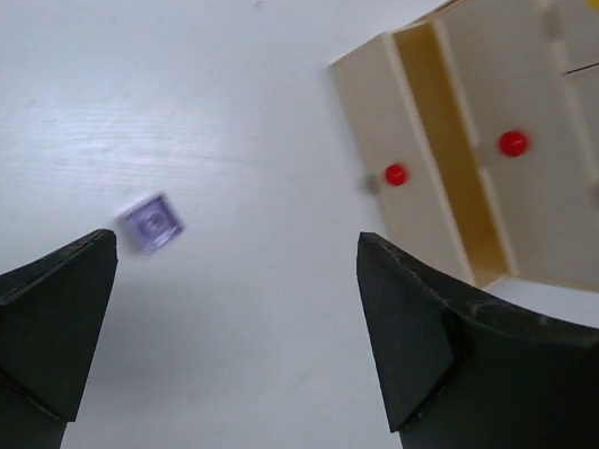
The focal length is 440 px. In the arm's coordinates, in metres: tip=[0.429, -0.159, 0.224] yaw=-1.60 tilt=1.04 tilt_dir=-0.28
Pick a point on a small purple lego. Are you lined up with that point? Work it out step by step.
Small purple lego: at (151, 221)
Spot straight below the gripper: (148, 239)
Gap right in the image ≈ 0.002 m
Gap up in the image ≈ 0.012 m
Image right, in the arm's axes = (cos(yaw), sin(yaw)) = (cos(-1.60), sin(-1.60)) = (-0.029, -1.000)
Image up, in the arm's axes = (-sin(yaw), cos(yaw)) = (1.000, -0.029)
Move = gap right × image right + gap up × image up = 0.002 × (-0.029, -1.000) + 0.012 × (1.000, -0.029) = (0.012, -0.002) m
Goal = tip + move = (0.429, -0.159) + (0.012, -0.002) = (0.441, -0.161) m
Length of the move = √(0.012² + (-0.002)²) = 0.012 m
Lined up (within 0.02 m)? 0.012 < 0.02, so yes
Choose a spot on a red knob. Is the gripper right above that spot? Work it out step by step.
Red knob: at (512, 144)
Spot straight below the gripper: (148, 239)
Gap right in the image ≈ 0.245 m
Gap up in the image ≈ 0.069 m
Image right, in the arm's axes = (cos(yaw), sin(yaw)) = (cos(-1.60), sin(-1.60)) = (-0.029, -1.000)
Image up, in the arm's axes = (-sin(yaw), cos(yaw)) = (1.000, -0.029)
Move = gap right × image right + gap up × image up = 0.245 × (-0.029, -1.000) + 0.069 × (1.000, -0.029) = (0.062, -0.247) m
Goal = tip + move = (0.429, -0.159) + (0.062, -0.247) = (0.491, -0.406) m
Length of the move = √(0.062² + (-0.247)²) = 0.255 m
Lined up (within 0.02 m)? 0.255 ≥ 0.02, so no
